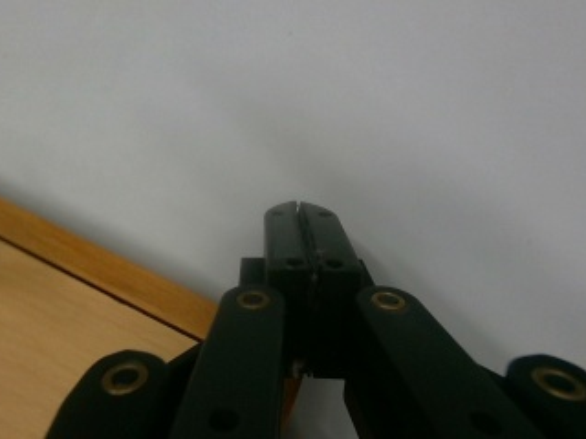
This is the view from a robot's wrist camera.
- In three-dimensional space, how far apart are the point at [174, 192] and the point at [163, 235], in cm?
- 1.5 cm or so.
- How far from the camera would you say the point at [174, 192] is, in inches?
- The point at [174, 192] sits about 5.0 in away.
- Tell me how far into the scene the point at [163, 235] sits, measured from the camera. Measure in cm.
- About 12.0 cm.
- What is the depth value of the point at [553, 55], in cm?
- It's about 16.1 cm away.
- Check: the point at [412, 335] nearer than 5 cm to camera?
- no
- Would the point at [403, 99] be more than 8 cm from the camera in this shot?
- yes
